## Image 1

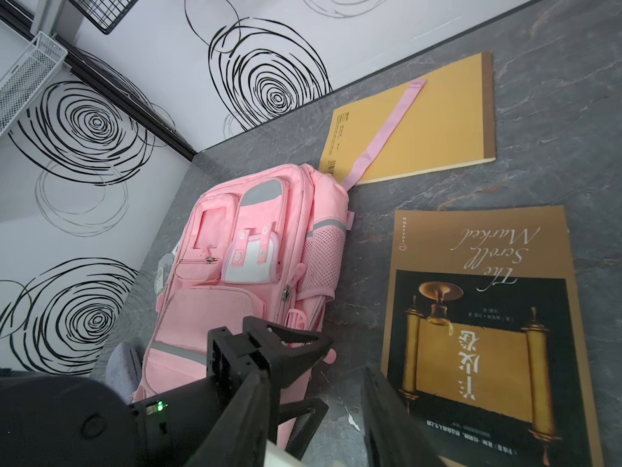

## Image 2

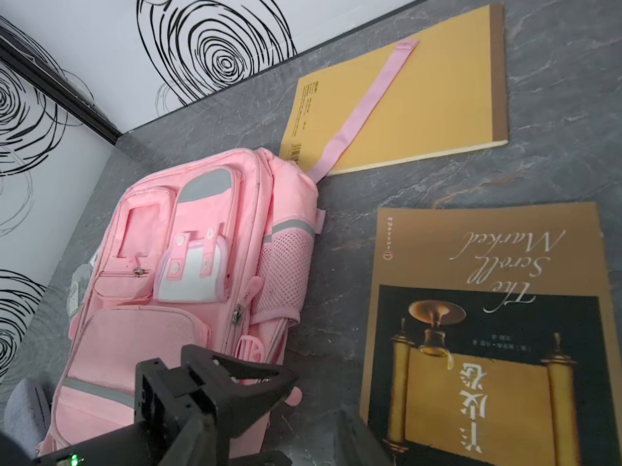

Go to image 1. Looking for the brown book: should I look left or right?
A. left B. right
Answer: B
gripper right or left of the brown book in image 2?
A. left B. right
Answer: A
